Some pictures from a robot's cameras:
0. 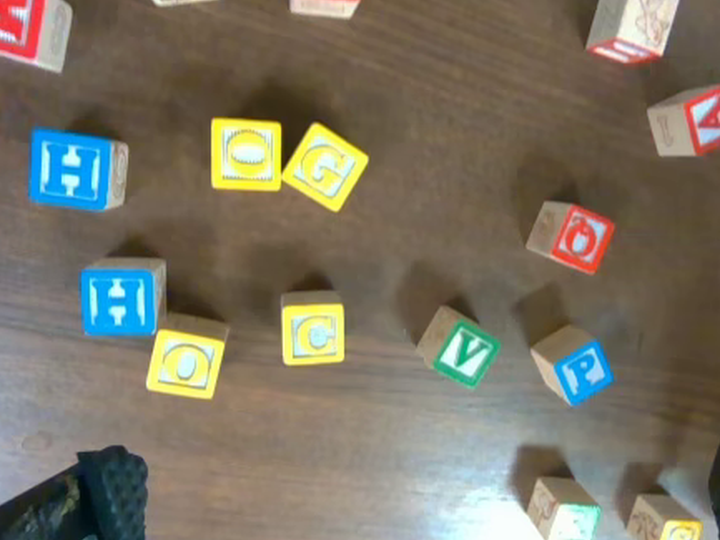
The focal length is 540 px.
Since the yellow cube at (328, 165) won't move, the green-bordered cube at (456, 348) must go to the left in the image to meet it.
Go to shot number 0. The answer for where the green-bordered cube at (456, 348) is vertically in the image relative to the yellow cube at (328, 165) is down.
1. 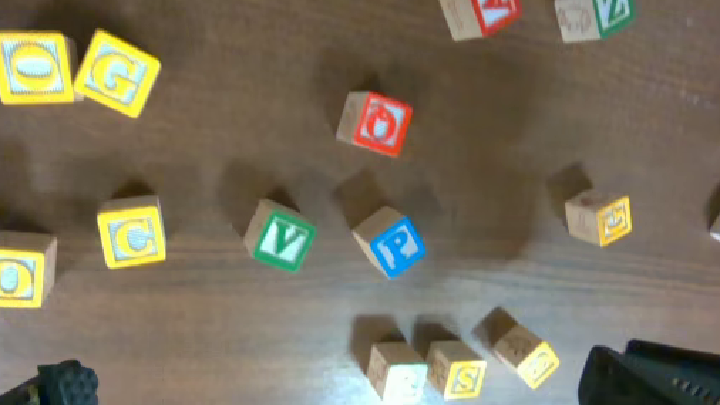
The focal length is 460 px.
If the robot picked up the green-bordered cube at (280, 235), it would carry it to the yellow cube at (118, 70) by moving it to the left in the frame.
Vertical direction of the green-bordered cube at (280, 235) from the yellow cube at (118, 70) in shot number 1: down
